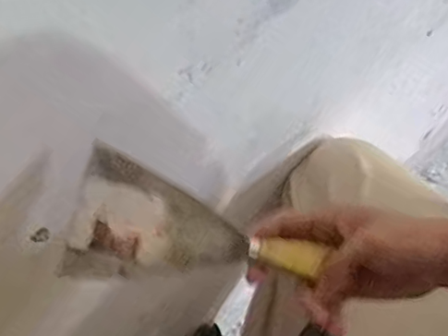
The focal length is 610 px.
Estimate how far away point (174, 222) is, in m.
0.434
